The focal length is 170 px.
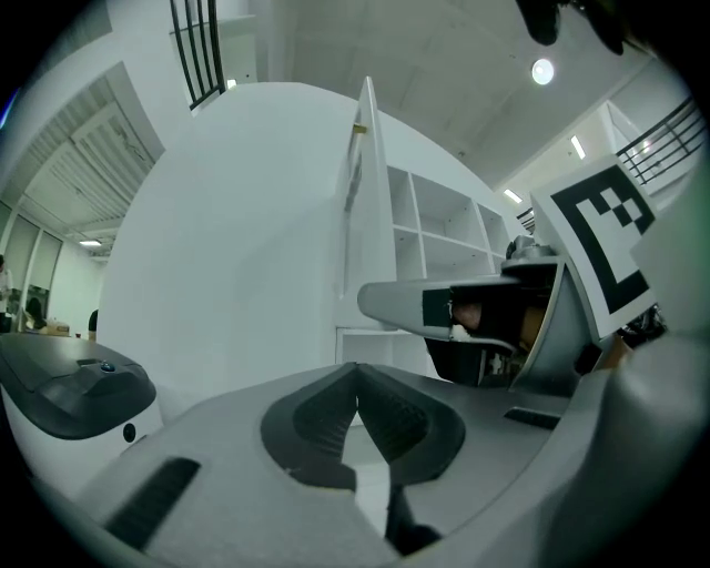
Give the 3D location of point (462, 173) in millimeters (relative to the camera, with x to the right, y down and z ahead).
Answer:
(1012, -1028, 1275)

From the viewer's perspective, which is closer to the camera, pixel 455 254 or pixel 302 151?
pixel 455 254

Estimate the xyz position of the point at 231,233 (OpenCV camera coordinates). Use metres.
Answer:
(-0.553, -0.213, 0.631)

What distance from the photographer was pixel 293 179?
0.77 metres

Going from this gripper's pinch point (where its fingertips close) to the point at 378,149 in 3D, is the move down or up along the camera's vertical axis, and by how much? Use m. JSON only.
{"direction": "up", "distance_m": 0.220}

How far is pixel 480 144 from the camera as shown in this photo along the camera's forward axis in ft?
10.61

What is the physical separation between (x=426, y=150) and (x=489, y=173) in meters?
3.88

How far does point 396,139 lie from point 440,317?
162.1 cm

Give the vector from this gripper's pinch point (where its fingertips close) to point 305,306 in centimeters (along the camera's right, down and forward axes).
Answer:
(-20.7, 4.8, 53.6)

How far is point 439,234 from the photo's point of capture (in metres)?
0.92

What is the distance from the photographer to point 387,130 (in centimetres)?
114.2

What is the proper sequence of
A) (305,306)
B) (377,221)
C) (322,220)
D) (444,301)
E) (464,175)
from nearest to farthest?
1. (444,301)
2. (377,221)
3. (305,306)
4. (322,220)
5. (464,175)

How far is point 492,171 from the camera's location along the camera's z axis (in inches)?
125.34

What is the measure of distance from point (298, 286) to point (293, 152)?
2.697 ft

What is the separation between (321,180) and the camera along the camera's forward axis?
0.81 meters

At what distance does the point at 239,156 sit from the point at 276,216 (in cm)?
54.2

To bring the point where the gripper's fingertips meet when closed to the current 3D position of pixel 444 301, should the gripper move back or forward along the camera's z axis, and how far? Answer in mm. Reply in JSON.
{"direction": "back", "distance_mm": 30}

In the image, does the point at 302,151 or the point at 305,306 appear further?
the point at 302,151

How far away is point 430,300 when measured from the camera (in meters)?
0.09

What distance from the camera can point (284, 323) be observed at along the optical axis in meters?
0.61

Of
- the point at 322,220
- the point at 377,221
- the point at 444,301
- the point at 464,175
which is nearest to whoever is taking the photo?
the point at 444,301

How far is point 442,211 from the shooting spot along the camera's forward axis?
857mm

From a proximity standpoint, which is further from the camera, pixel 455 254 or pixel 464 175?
pixel 464 175

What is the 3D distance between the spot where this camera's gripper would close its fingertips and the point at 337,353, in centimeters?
32.2

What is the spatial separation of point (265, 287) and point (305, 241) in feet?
0.86

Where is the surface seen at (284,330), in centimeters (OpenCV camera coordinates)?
(-27.3, 18.8, 60.1)

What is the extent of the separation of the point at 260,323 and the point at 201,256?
1.333ft
